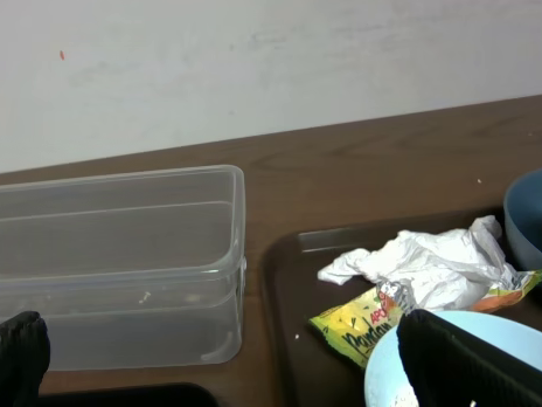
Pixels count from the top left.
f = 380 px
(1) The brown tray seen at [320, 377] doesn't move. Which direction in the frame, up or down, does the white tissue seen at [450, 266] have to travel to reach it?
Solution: Down
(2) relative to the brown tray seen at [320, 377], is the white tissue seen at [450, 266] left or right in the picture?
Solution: Right
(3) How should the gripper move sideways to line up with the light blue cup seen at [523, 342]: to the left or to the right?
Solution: Right
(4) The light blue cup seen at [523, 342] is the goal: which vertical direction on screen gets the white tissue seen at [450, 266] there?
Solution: Down
